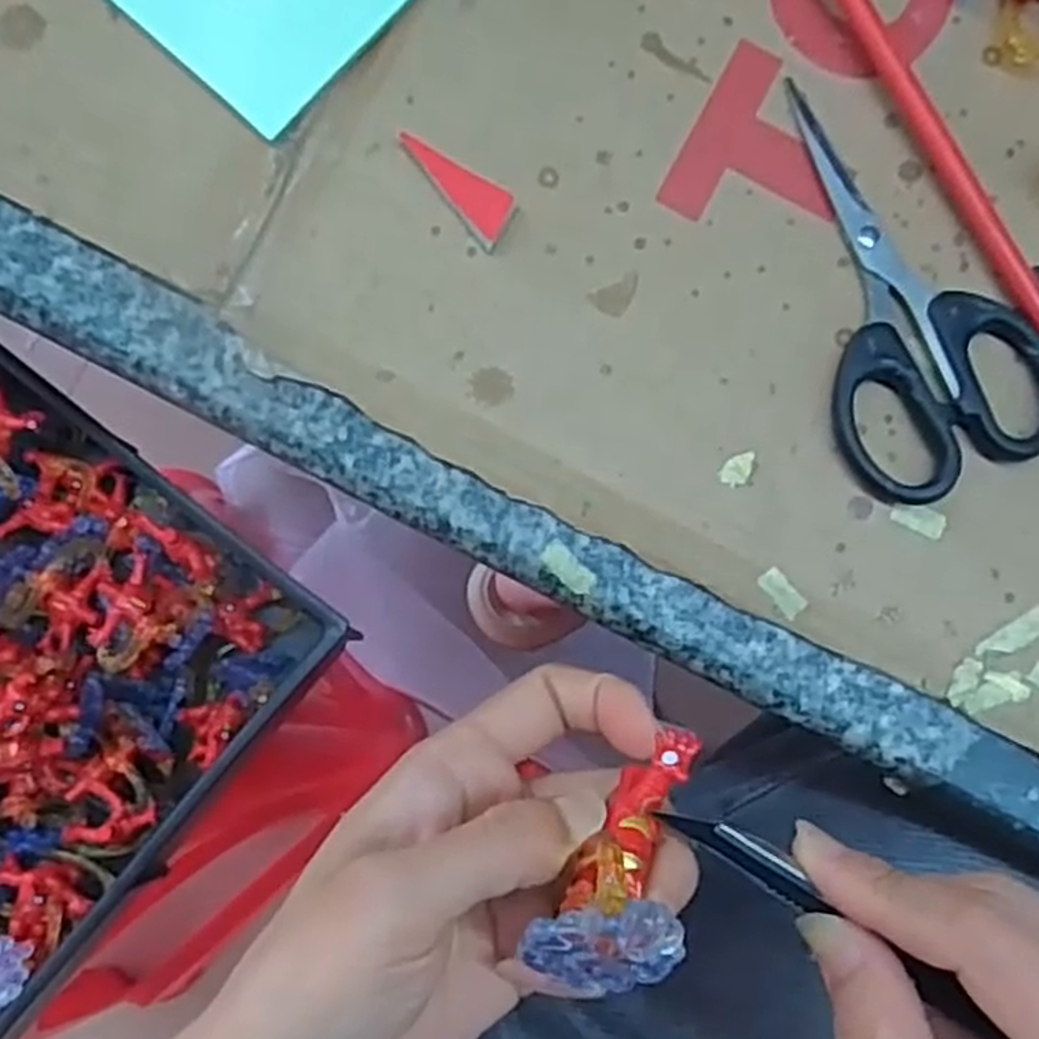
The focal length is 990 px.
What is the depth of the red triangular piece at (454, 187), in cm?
28.9
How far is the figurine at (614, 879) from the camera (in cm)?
21.5
